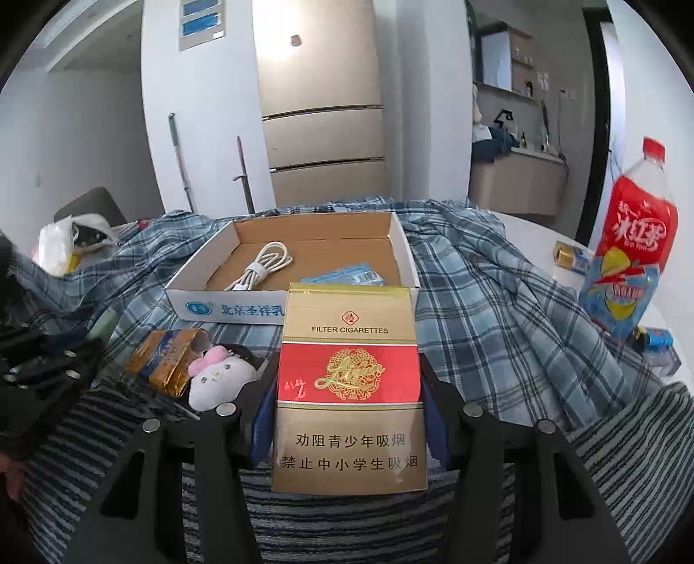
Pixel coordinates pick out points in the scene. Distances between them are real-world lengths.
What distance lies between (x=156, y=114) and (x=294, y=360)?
6.597 ft

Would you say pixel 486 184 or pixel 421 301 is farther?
pixel 486 184

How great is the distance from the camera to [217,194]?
1555 mm

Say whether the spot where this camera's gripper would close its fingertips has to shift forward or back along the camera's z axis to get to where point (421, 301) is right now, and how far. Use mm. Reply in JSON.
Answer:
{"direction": "forward", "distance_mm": 126}

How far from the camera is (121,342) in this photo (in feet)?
0.70

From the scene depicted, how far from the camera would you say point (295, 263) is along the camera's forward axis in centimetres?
32.7

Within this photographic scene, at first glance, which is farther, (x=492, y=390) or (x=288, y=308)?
(x=492, y=390)

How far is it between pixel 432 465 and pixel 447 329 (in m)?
0.12

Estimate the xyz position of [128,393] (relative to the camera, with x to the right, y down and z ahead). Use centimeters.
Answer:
(-16.9, 8.0, 14.4)

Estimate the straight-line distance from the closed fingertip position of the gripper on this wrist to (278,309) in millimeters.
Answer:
113

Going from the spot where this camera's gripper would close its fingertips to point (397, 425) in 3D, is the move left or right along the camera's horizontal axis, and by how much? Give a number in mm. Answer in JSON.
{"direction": "right", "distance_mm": 18}

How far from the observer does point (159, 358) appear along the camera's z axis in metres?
0.17

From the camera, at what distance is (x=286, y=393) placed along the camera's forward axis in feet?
0.30

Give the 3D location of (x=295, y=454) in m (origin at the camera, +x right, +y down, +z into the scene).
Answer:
(-0.018, 0.058, 0.080)

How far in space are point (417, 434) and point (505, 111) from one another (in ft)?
6.36

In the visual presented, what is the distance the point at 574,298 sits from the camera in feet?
0.57

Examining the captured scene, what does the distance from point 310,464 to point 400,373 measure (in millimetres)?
48

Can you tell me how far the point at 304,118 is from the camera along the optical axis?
3.149 ft

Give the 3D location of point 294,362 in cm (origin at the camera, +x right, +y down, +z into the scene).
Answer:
(-2.0, 2.8, 9.9)

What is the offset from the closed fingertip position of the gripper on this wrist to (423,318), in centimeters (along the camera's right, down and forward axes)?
(7.0, -1.0, 10.6)

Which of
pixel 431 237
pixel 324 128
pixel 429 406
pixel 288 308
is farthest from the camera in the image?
pixel 324 128

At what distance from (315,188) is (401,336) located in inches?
45.78

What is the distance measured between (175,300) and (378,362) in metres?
0.22

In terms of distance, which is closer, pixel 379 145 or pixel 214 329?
pixel 214 329

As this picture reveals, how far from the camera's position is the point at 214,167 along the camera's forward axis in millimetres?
1449

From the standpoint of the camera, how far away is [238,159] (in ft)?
4.75

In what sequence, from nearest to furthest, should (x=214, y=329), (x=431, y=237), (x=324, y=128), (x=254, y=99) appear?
(x=214, y=329) → (x=431, y=237) → (x=324, y=128) → (x=254, y=99)
